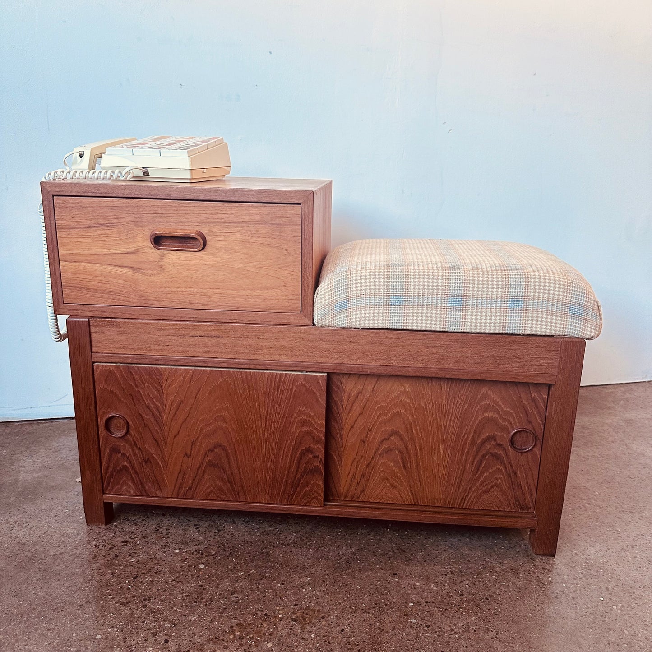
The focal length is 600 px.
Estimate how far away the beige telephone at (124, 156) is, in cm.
105.4
